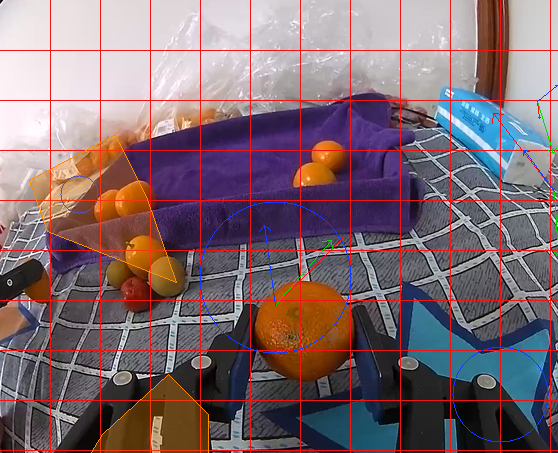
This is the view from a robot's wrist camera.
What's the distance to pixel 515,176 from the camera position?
About 198 millimetres
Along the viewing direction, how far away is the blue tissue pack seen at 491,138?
About 208 millimetres
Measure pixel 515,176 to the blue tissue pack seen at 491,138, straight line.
About 48 millimetres
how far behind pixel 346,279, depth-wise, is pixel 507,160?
About 31 millimetres
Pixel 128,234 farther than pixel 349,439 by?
About 111 millimetres
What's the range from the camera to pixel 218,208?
About 187 millimetres
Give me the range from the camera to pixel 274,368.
About 92 millimetres
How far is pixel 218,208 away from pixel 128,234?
About 83 millimetres
